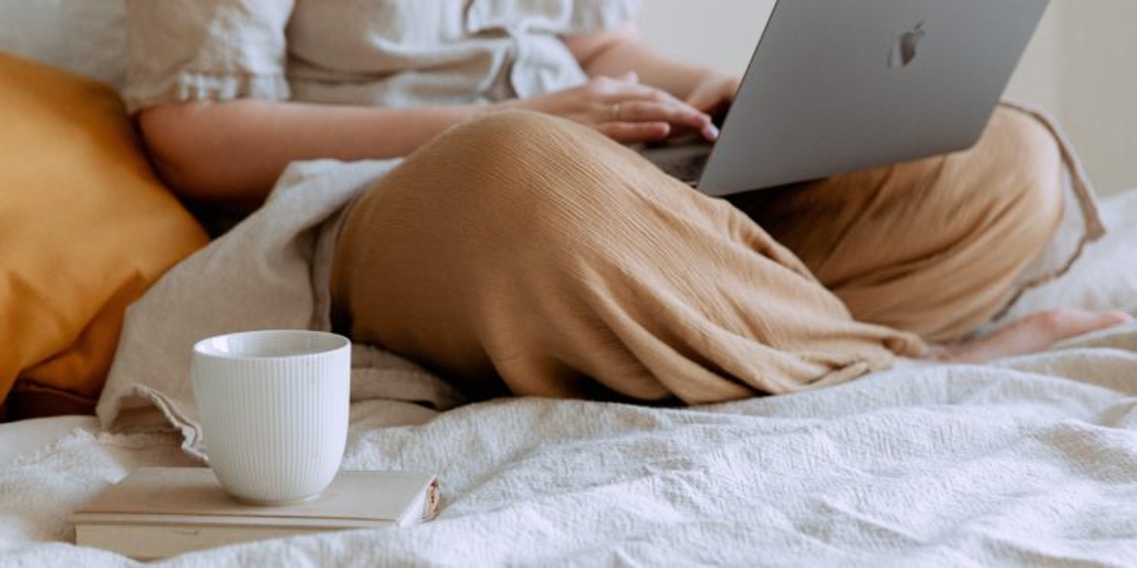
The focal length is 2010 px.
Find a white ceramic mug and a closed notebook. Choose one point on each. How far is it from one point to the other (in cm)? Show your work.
White ceramic mug: pixel (274, 411), depth ~ 116.6 cm
Closed notebook: pixel (228, 519), depth ~ 116.2 cm
Difference in the image plane ~ 6.8 cm
Depth difference = 116.6 - 116.2 = 0.4 cm
Distance = sqrt(difference in the image plane**2 + depth difference**2) = sqrt(6.8**2 + 0.4**2) = 6.8 cm
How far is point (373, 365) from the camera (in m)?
1.522
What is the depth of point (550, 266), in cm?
140.6
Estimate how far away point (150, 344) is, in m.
1.460
